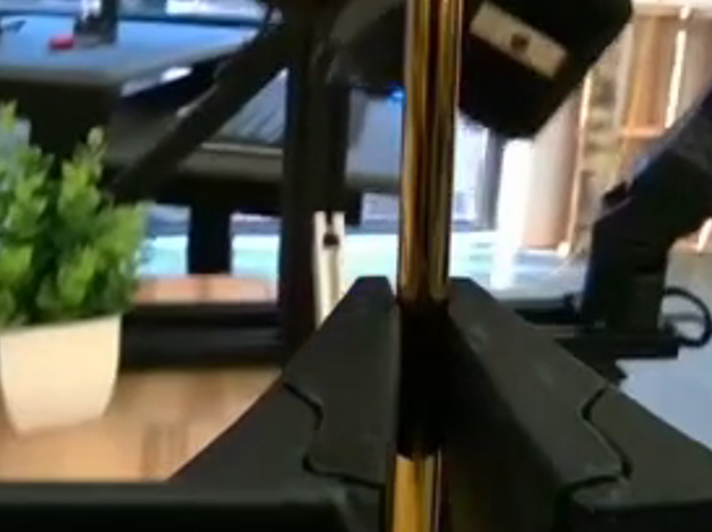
Q1. Grasp planning: width of the white pot? [inches]
A1. 2.6 inches

